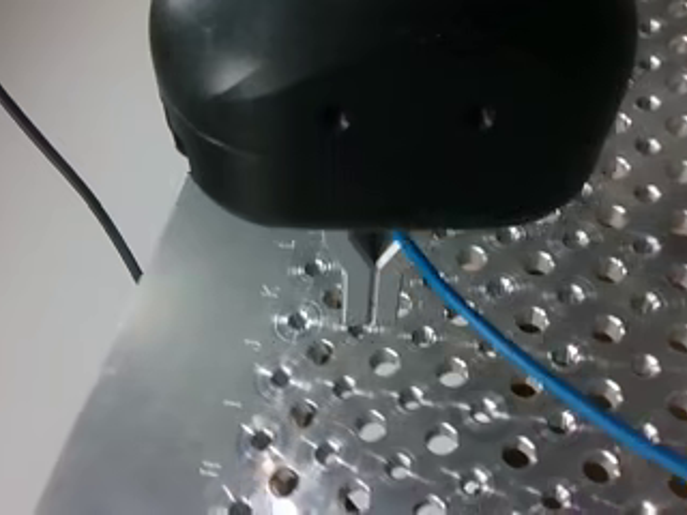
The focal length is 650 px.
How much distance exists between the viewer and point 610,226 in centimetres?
20.6

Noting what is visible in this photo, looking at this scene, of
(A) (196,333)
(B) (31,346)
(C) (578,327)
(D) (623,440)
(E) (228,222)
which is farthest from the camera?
(B) (31,346)

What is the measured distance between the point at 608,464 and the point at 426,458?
0.046 m

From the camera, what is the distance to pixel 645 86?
234mm

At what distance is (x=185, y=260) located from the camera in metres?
0.229

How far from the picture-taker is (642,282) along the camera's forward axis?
0.636ft

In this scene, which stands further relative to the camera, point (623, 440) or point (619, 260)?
point (619, 260)

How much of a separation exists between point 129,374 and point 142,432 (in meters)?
0.021

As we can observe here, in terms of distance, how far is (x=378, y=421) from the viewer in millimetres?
184

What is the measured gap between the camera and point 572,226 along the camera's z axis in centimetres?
20.8

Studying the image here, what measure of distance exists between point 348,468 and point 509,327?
6.2cm

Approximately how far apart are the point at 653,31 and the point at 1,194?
109.9cm

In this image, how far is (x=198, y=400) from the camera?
0.650 feet

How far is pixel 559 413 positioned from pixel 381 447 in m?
0.049

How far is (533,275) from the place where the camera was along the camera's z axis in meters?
0.202

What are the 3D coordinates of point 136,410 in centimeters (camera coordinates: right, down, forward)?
(-6.4, 4.8, 20.0)

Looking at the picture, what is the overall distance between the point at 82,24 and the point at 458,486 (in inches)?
48.68

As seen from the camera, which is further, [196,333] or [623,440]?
[196,333]

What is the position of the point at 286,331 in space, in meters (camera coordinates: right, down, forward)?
(-0.018, 0.024, 0.206)

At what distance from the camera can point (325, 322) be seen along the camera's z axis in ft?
0.673

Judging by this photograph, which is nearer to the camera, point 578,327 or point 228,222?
point 578,327

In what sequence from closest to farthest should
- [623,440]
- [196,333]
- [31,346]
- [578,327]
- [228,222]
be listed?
[623,440] < [578,327] < [196,333] < [228,222] < [31,346]

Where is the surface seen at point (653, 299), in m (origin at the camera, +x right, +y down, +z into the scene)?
(0.089, 0.012, 0.191)
